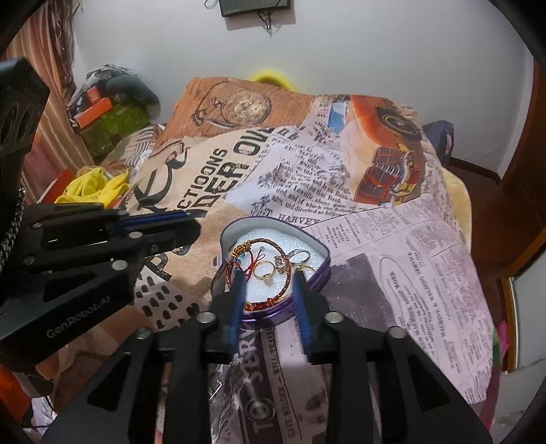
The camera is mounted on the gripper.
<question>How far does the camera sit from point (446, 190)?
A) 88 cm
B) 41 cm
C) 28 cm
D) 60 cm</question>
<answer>C</answer>
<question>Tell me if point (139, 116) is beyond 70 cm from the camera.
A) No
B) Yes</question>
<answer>B</answer>
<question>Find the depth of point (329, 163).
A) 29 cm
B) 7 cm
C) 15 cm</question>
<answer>A</answer>
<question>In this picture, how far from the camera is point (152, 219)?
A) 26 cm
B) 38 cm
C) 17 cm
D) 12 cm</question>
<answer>D</answer>
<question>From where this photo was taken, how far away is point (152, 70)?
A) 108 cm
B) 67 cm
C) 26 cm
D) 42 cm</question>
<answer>A</answer>
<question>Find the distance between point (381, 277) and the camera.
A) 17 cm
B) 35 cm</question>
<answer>A</answer>
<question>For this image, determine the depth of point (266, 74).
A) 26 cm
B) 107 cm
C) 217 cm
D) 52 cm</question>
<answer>B</answer>
